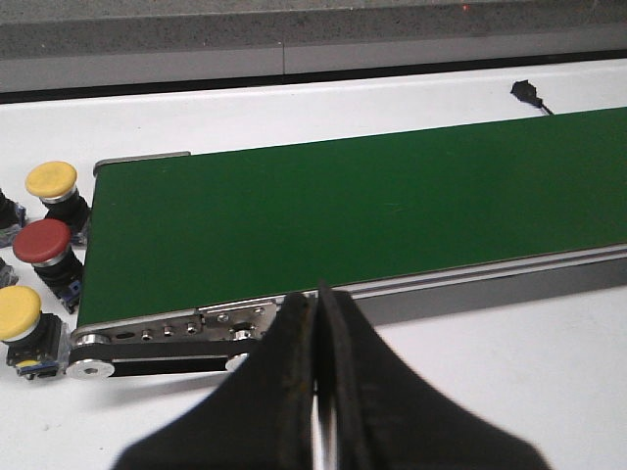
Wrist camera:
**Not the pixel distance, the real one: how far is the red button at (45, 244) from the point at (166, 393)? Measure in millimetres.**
Approx. 138 millimetres.

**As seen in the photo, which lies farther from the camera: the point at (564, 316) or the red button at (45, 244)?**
The point at (564, 316).

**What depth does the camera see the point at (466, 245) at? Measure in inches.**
Approx. 14.3 inches.

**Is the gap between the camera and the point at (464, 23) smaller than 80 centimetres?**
Yes.

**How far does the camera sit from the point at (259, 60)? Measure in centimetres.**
Approx. 57.0 centimetres.

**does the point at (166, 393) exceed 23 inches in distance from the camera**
No.

